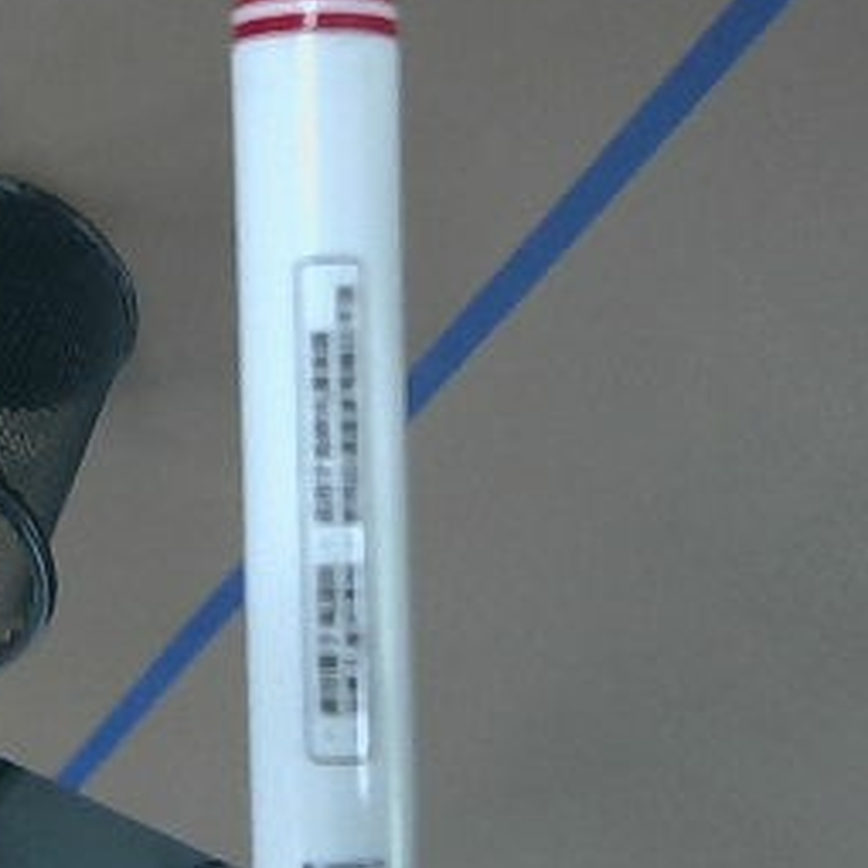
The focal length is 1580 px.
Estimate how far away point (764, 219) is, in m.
0.373
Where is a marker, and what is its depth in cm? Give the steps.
Position in the image: (314, 11)
Edge pixels: (246, 506), (402, 502)
Apparent size = √((402 - 246)² + (506 - 502)²) = 156 px
Real size ≈ 1.3 cm
Distance from the camera = focal length × real size / apparent size = 1580 × 1.3 / 156 = 13.2 cm
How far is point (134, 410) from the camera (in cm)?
45.1
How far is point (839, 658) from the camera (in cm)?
45.5
